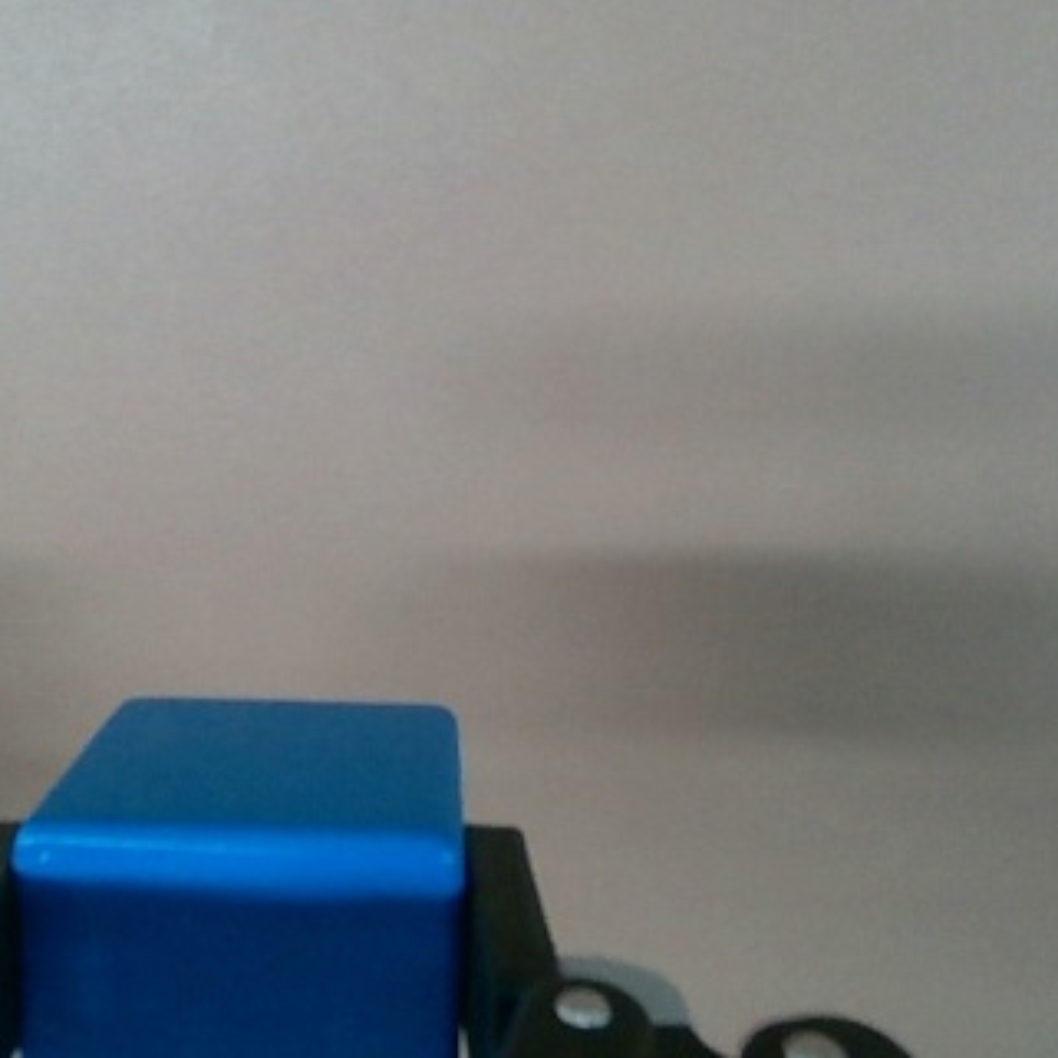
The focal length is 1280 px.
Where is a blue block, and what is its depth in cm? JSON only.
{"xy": [242, 871], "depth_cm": 13.5}
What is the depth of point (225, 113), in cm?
36.7
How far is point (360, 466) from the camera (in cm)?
38.1
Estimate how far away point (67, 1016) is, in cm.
13.6
